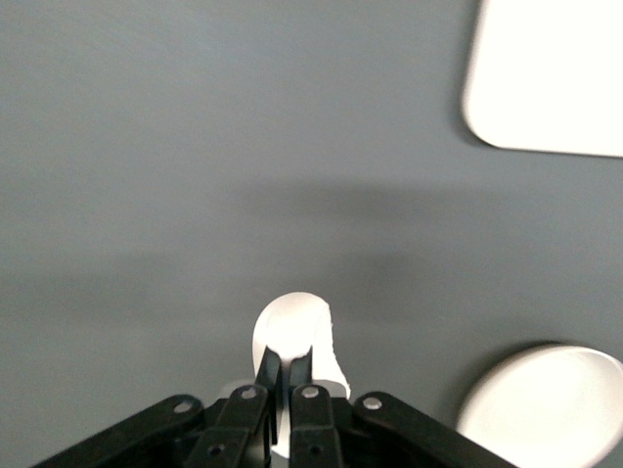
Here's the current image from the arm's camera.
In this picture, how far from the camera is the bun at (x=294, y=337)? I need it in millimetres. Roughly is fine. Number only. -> 149
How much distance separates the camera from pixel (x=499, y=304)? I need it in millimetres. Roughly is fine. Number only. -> 367
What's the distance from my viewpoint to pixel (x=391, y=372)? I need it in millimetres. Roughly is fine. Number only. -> 379
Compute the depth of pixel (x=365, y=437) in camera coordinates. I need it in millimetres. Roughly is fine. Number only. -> 106
